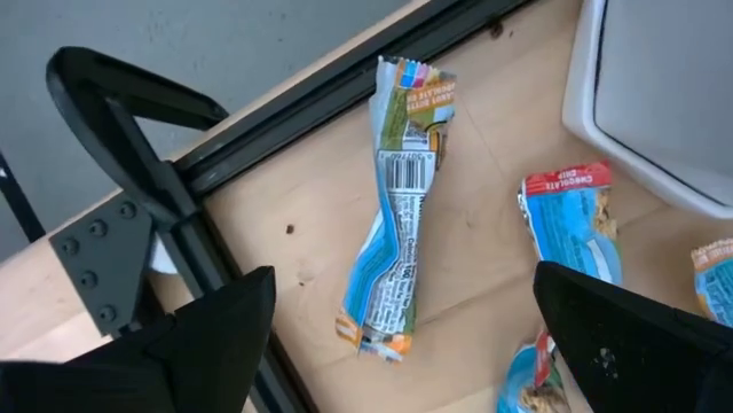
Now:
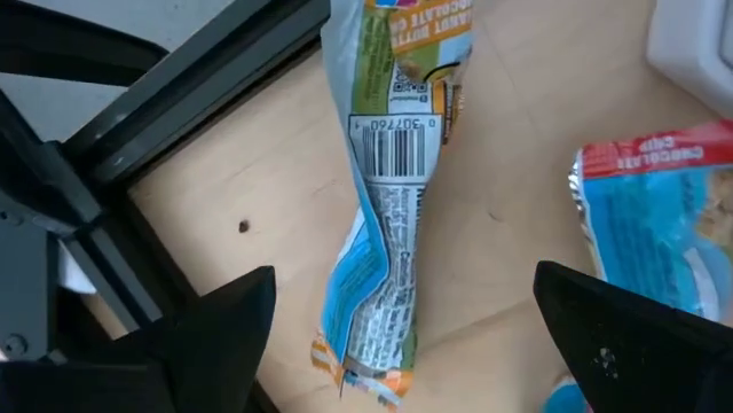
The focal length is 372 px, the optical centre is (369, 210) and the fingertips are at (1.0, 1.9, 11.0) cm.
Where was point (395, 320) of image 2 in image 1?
[402, 290]
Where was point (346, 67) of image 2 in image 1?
[379, 120]
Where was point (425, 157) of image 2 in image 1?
[425, 177]
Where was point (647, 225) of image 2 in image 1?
[564, 224]
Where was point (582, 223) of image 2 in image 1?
[527, 226]
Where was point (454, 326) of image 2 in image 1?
[443, 305]
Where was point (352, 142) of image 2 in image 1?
[378, 167]
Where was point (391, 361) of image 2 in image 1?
[397, 326]
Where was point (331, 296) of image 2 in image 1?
[354, 279]
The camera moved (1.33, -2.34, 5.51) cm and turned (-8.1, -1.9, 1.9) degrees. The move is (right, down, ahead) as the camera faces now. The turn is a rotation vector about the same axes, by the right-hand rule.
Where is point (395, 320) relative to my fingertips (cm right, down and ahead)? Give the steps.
Same point in image 1: (402, 290)
Lens distortion: small
Without the rotation = (402, 290) rotated by (8.1, 1.9, -1.9) degrees = (415, 235)
Disparity in y = 235 - 320 = -85 px
Pixels from centre = 235 - 210 = 25 px
Depth = (focal length · move down - pixels from centre · move ahead) / disparity = (372 · (-2.34) - 25 · 5.51) / (-85) = (-870.48 - 137.75) / (-85) = -1008.23 / (-85) = 11.9 cm
Right of the camera = (x - centre x) · depth / focal length = (395 - 369) · 11.9 / 372 = 0.8 cm
Down from the camera = (y - centre y) · depth / focal length = (320 - 210) · 11.9 / 372 = 3.5 cm
From the fingertips = (right, down, depth) - fingertips = (0.8, 3.5, 11.9) - (1.0, 1.9, 11.0) = (-0.2, 1.6, 0.9) cm
Between the fingers? no
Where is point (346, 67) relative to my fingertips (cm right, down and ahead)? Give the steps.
Same point in image 1: (379, 120)
Lens distortion: small
Without the rotation = (379, 120) rotated by (8.1, 1.9, -1.9) degrees = (388, 61)
Disparity in x = 388 - 346 = 42 px
Pixels from centre = 388 - 369 = 19 px
Depth = (focal length · move right - pixels from centre · move ahead) / disparity = (372 · 1.33 - 19 · 5.51) / 42 = (494.76 - 104.69) / 42 = 390.07 / 42 = 9.3 cm
Right of the camera = (x - centre x) · depth / focal length = (346 - 369) · 9.3 / 372 = -0.6 cm
Down from the camera = (y - centre y) · depth / focal length = (67 - 210) · 9.3 / 372 = -3.6 cm
From the fingertips = (right, down, depth) - fingertips = (-0.6, -3.6, 9.3) - (1.0, 1.9, 11.0) = (-1.6, -5.5, -1.7) cm
Between the fingers? no
